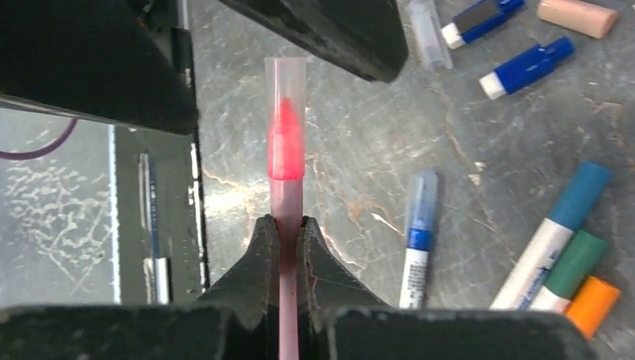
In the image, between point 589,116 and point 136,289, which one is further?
point 136,289

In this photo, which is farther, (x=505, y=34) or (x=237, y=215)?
(x=237, y=215)

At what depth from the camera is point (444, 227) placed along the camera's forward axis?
0.772 ft

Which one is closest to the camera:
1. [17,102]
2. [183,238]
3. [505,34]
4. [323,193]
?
[17,102]

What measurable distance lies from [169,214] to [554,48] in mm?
302

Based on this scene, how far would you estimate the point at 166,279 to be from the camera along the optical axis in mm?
361

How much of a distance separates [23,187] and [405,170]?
51.8 cm

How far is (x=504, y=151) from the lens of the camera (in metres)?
0.22

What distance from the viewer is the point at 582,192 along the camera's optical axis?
194mm

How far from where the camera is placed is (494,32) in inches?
9.03

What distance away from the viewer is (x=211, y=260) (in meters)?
0.33

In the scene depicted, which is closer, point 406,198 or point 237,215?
point 406,198

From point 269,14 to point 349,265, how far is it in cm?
21.4

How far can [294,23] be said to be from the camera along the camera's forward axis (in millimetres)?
71

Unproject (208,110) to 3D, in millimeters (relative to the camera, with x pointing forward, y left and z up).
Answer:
(350, 91, 57)

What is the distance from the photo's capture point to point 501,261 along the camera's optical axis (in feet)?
0.71

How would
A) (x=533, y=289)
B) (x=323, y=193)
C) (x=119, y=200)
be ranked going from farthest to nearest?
(x=119, y=200), (x=323, y=193), (x=533, y=289)

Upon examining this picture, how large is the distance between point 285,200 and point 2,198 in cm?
60.9

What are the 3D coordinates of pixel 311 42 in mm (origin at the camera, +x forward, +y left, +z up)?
(77, 1, 25)

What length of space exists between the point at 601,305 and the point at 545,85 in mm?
104

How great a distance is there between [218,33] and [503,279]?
28.0 cm

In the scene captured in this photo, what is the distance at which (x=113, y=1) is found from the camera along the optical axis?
12.3cm

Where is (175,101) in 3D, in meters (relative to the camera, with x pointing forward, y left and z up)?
(0.140, 0.047, 0.026)
